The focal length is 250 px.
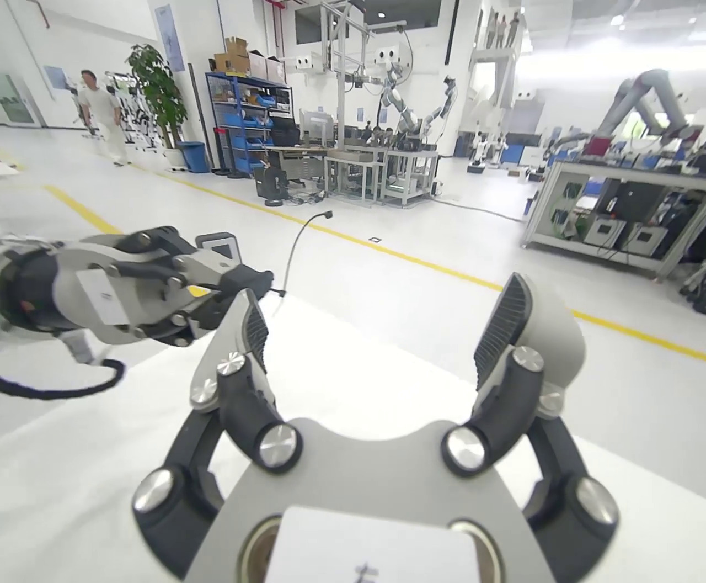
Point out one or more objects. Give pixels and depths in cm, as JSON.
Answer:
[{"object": "potted plant", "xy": [156, 83], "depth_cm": 386.4}, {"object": "bench", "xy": [638, 170], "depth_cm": 220.6}, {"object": "pale polished floor", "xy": [418, 309], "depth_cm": 172.2}]

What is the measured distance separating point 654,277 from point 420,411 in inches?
127.41

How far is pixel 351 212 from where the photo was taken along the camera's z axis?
11.349 ft

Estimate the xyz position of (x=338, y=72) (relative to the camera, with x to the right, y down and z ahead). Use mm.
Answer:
(-531, -2972, 3638)

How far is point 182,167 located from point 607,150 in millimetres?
6206

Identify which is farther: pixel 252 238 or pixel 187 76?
pixel 187 76

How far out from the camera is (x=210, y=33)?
380.7cm

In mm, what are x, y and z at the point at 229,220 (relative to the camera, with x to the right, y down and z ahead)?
(-1671, -608, 2822)

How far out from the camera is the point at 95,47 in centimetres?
430.5

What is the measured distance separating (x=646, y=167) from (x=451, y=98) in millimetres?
2700

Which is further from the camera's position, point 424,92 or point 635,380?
point 424,92

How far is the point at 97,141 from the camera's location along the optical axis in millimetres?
4845

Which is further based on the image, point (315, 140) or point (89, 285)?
point (315, 140)

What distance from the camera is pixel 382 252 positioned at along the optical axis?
97.09 inches

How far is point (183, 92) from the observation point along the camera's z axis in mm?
4065

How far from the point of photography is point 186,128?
14.304ft

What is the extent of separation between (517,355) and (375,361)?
0.429 metres

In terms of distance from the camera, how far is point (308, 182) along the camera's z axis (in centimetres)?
411.7
